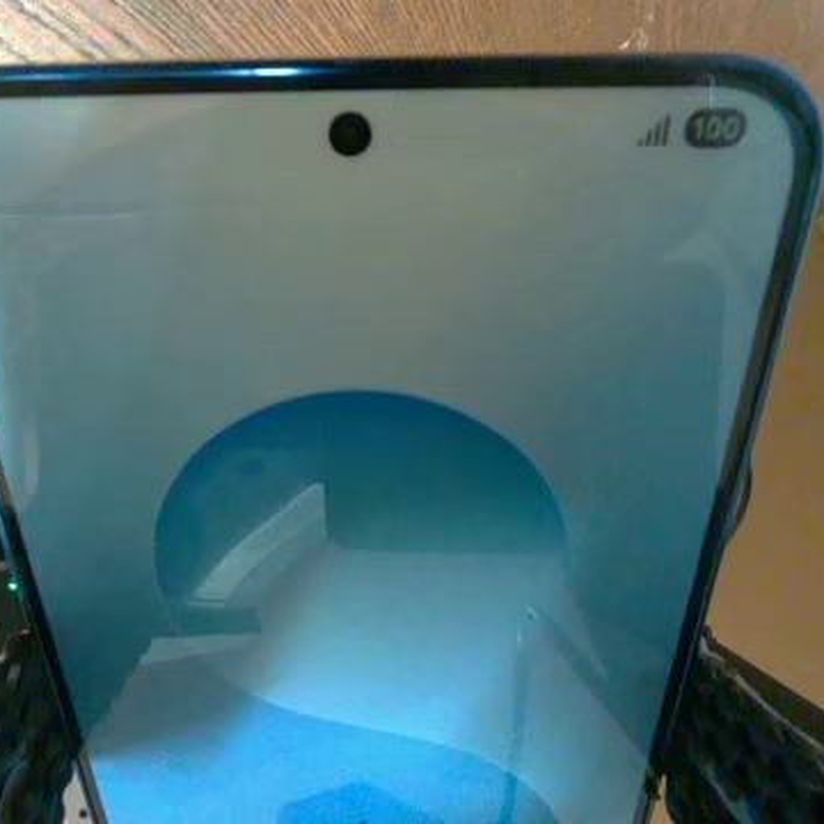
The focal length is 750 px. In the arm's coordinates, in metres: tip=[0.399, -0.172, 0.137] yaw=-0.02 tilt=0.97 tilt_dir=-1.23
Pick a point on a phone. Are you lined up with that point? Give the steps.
Phone: pixel (362, 300)
Spot straight below the gripper: (365, 676)
Gap right in the picture ≈ 0.016 m
Gap up in the picture ≈ 0.036 m
Picture right, in the arm's axes = (cos(yaw), sin(yaw)) = (cos(-0.02), sin(-0.02)) = (1.000, -0.020)
Picture up, in the arm's axes = (-sin(yaw), cos(yaw)) = (0.020, 1.000)
Move = gap right × picture right + gap up × picture up = 0.016 × (1.000, -0.020) + 0.036 × (0.020, 1.000) = (0.017, 0.036) m
Target = tip + move = (0.399, -0.172) + (0.017, 0.036) = (0.416, -0.136) m
Distance to move = √(0.017² + 0.036²) = 0.040 m
Lined up (within 0.02 m)? 0.040 ≥ 0.02, so no
